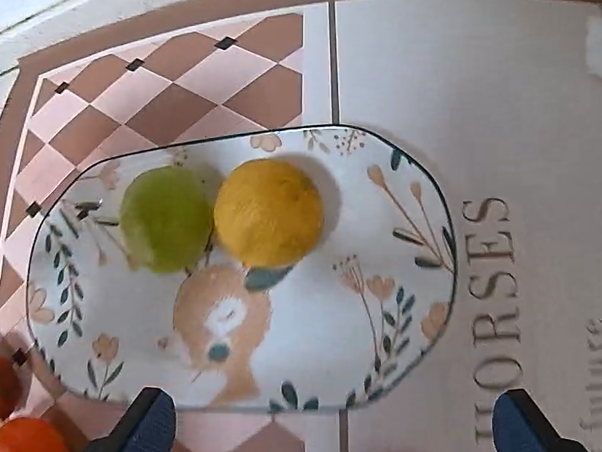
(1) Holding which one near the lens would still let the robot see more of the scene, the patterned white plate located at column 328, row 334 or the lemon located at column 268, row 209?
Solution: the lemon
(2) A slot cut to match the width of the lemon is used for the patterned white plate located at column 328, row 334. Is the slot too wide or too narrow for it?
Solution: too narrow
